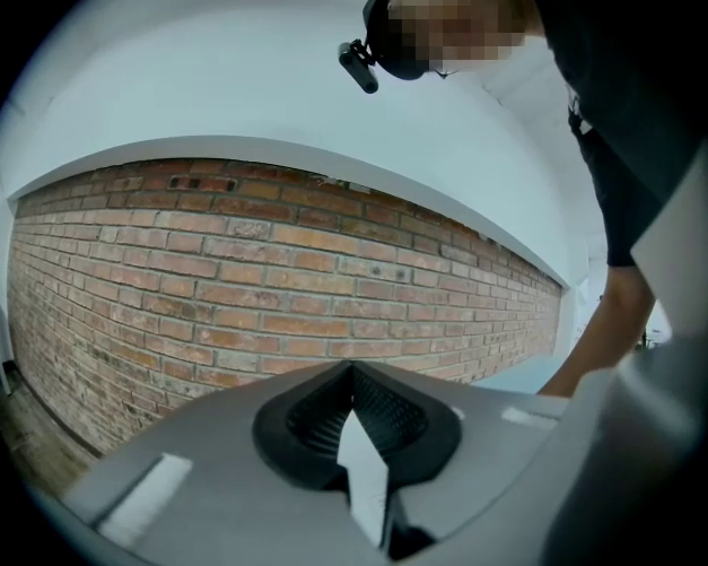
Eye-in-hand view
Of the brick wall located at x=218, y=296 and the surface at x=468, y=205, the more distant from the viewpoint is the surface at x=468, y=205.
The range from the camera to the surface at x=399, y=156 is 13.9 in.
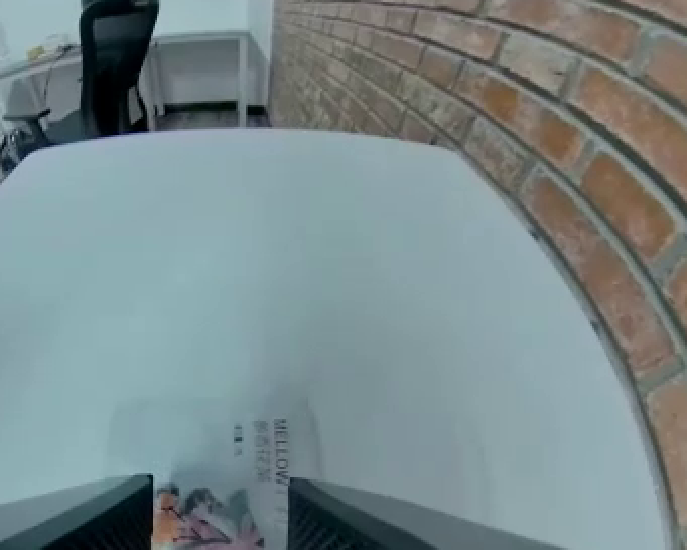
Of the plain white counter located at x=246, y=279 and the surface at x=208, y=206, the more distant from the viewpoint is the surface at x=208, y=206.
The range from the camera to the surface at x=97, y=222 is 7.8 in.
